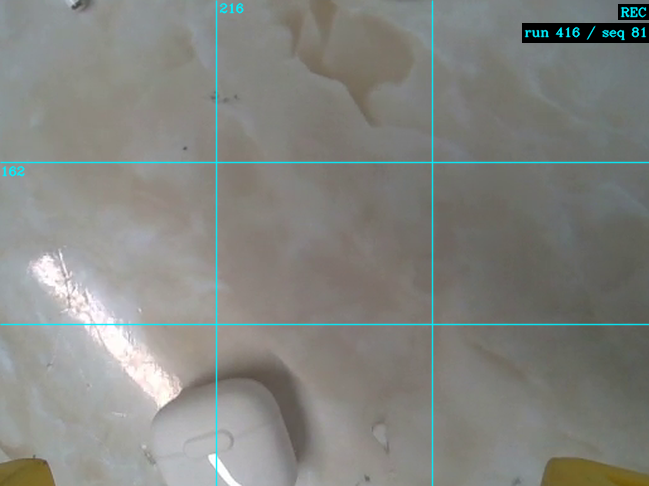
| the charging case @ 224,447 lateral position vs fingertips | left 23 millimeters |
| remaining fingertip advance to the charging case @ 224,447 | 52 millimeters |
